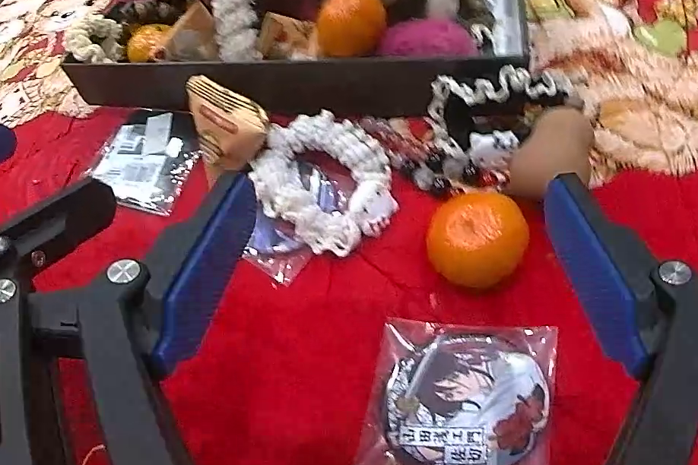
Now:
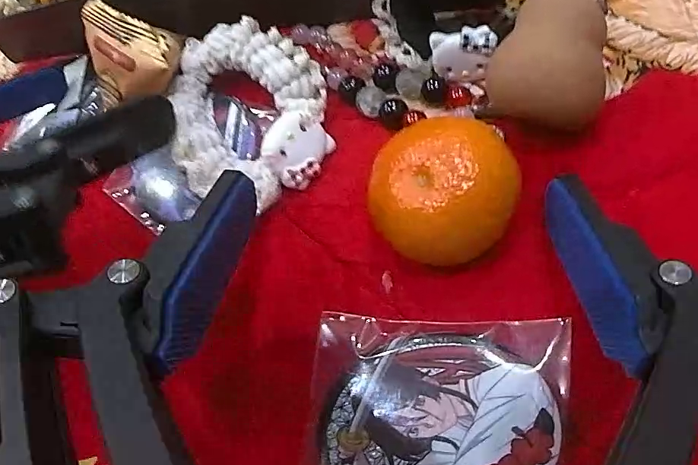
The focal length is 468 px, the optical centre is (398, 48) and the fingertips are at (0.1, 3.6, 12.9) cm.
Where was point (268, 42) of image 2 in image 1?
[345, 130]
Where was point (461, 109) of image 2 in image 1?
[490, 188]
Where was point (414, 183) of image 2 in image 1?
[462, 230]
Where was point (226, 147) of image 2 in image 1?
[316, 203]
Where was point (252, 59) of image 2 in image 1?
[334, 142]
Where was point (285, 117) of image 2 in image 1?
[364, 185]
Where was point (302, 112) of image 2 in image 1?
[376, 182]
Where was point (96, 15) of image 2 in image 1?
[201, 88]
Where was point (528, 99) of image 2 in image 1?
[536, 184]
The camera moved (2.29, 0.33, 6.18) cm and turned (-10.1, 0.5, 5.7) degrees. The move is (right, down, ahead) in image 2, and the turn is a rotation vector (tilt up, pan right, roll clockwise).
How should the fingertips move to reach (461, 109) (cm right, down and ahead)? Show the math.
Same point in image 1: (490, 188)
Lens distortion: too large to triangulate
Depth ≈ 14.2 cm
Right of the camera = (x - centre x) × depth / focal length = (461 - 398) × 14.2 / 468 = 1.9 cm
Down from the camera = (y - centre y) × depth / focal length = (109 - 48) × 14.2 / 468 = 1.9 cm
From the fingertips = (right, down, depth) - fingertips = (1.9, 1.9, 14.2) - (0.1, 3.6, 12.9) = (1.8, -1.7, 1.3) cm
Is that point where the fingertips would close? no
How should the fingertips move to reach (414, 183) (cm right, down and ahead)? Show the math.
Same point in image 1: (462, 230)
Lens distortion: too large to triangulate
Depth ≈ 10.4 cm
Right of the camera = (x - centre x) × depth / focal length = (414 - 398) × 10.4 / 468 = 0.4 cm
Down from the camera = (y - centre y) × depth / focal length = (183 - 48) × 10.4 / 468 = 3.0 cm
From the fingertips = (right, down, depth) - fingertips = (0.4, 3.0, 10.4) - (0.1, 3.6, 12.9) = (0.3, -0.6, -2.5) cm
Is that point where the fingertips would close? maybe
